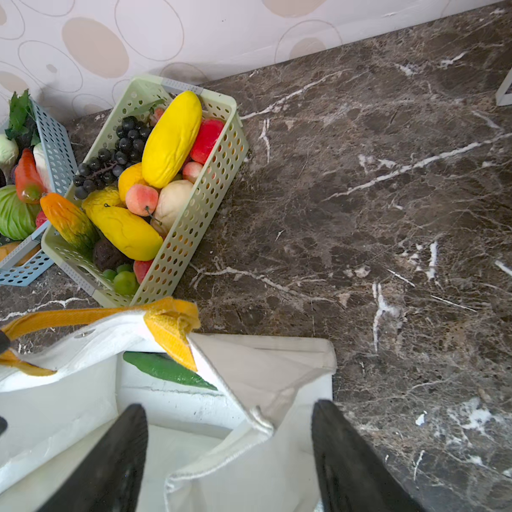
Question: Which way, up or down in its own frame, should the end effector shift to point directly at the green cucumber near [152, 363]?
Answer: The gripper should go down.

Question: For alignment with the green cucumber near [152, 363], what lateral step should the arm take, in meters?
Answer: From here, 0.101 meters to the left.

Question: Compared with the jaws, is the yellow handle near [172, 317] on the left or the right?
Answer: It's left for the yellow handle near [172, 317].

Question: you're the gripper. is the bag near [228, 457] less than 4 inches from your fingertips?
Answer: Yep.

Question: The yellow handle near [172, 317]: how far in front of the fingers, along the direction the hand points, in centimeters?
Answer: Something like 8.0 centimeters.

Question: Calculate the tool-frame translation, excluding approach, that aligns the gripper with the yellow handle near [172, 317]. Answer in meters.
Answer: Move 0.034 meters to the left and 0.024 meters down.

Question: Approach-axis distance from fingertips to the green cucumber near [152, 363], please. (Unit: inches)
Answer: Close to 8.7 inches.

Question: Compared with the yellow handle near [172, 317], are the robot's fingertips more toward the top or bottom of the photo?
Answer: The robot's fingertips are nearer the bottom of the photo than the yellow handle near [172, 317].

